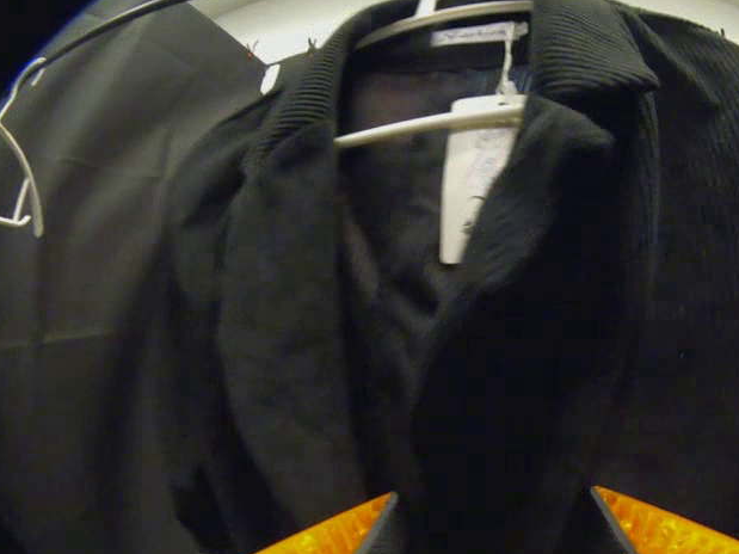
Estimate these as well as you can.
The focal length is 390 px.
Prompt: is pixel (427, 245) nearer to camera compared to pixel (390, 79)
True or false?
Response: True.

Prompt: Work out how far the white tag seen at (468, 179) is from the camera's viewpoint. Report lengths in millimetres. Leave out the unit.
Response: 157

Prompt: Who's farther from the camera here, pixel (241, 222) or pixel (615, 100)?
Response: pixel (241, 222)

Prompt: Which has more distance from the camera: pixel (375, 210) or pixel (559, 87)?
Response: pixel (375, 210)

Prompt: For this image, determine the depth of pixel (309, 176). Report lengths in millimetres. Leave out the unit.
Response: 146

